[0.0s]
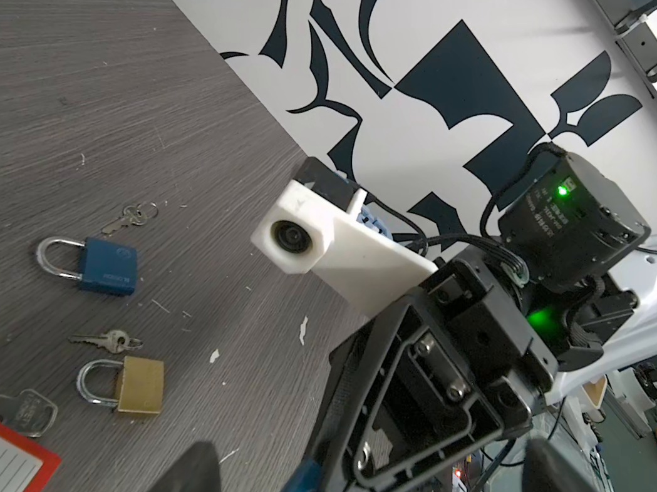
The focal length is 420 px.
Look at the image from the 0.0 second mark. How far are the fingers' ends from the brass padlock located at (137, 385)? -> 0.244m.
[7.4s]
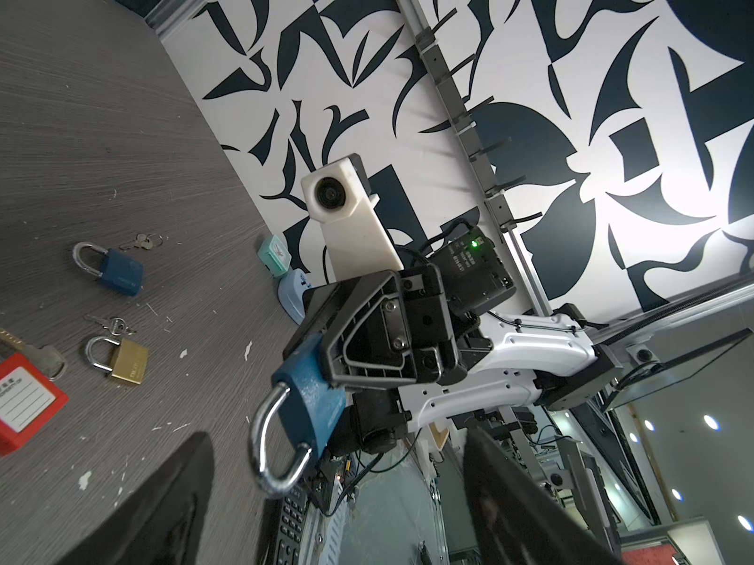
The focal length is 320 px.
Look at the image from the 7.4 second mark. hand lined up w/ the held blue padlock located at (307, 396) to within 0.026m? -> Yes.
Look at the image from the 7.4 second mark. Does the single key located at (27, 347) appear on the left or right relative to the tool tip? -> Left.
